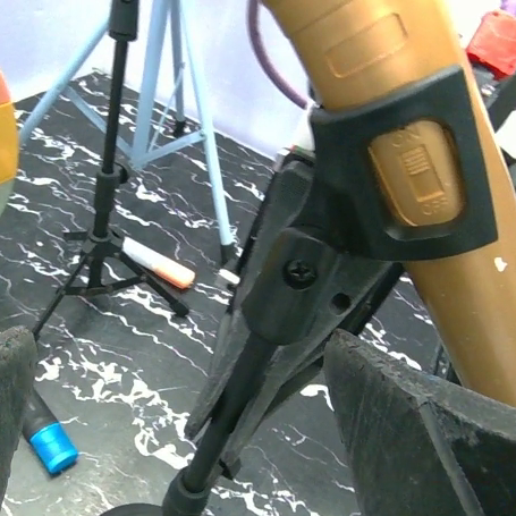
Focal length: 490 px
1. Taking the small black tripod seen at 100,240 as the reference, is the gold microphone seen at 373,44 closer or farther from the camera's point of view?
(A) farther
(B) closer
(B)
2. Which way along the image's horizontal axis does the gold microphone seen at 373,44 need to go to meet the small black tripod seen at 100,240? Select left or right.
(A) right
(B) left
(B)
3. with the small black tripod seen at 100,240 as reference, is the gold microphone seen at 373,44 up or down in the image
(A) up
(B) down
(A)
